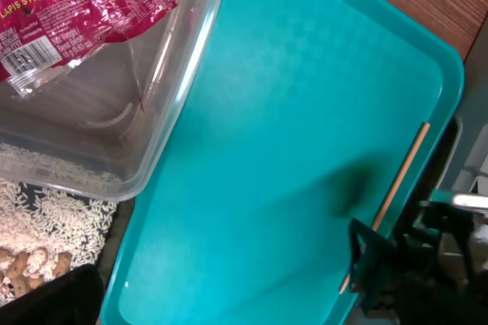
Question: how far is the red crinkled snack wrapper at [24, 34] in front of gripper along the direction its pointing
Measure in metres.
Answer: approx. 0.144 m

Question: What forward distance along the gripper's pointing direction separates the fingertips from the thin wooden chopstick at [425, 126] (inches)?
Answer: approx. 11.0 in

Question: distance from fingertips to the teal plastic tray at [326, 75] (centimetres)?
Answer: approx. 26.1 cm

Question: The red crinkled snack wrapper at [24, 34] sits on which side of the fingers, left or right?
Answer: left

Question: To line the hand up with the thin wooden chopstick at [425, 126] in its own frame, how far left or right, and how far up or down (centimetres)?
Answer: right: 20.8 cm, down: 3.9 cm

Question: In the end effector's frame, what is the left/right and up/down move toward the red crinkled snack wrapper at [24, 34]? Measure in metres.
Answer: left: 0.144 m, up: 0.065 m

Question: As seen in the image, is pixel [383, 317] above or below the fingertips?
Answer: below

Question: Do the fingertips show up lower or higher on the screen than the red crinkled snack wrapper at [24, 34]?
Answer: lower

